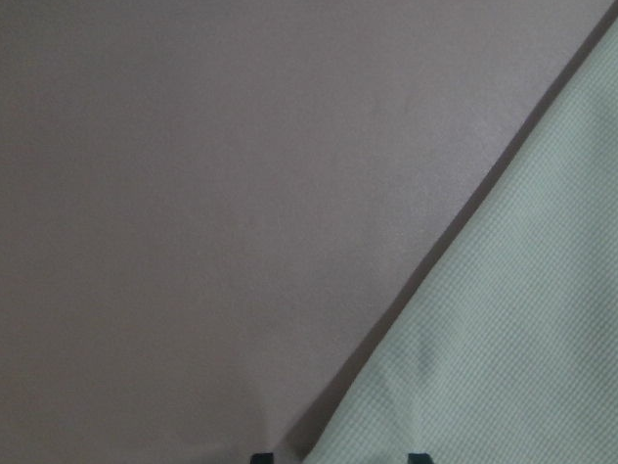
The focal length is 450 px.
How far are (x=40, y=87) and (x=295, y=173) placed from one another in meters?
0.091

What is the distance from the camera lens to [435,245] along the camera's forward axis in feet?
0.608

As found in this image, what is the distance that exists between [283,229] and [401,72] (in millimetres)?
83

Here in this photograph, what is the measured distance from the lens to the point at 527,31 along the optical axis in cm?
20.6

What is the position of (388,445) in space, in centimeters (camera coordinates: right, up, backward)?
(2.8, -7.5, -16.0)

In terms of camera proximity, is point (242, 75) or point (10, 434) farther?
point (242, 75)

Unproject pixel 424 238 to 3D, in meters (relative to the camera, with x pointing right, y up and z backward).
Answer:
(0.047, -0.003, -0.185)

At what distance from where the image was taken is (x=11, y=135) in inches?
5.82

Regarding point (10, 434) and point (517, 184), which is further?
point (517, 184)

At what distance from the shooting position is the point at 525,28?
0.675 ft

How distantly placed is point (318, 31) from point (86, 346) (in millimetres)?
142

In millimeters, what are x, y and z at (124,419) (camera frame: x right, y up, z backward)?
(-60, -61, -148)

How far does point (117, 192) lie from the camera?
0.155 m

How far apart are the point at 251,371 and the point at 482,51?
16.5 centimetres

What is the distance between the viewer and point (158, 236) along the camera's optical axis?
15.7 cm

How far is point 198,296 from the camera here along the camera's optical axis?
159 millimetres

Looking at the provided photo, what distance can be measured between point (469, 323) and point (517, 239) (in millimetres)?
40

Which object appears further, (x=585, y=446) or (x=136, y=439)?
(x=585, y=446)

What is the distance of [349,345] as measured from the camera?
0.567 ft

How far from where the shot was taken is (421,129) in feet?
0.617

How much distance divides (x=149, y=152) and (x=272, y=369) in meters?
0.089
